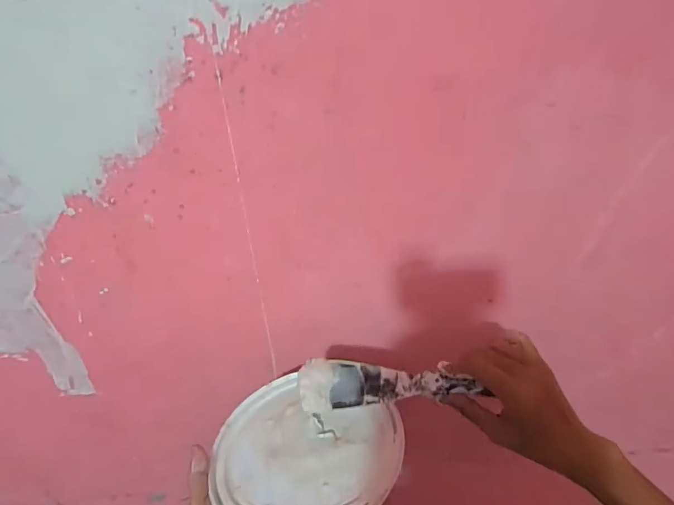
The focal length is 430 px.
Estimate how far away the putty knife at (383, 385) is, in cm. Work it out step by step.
Edge pixels: (302, 405), (486, 389)
Physical size across the view: about 17.1 cm
Apparent size = sqrt((486 - 302)^2 + (405 - 389)^2) = 185 px
Distance from the camera = focal length * physical size / apparent size = 430 * 17.1 / 185 = 39.7 cm
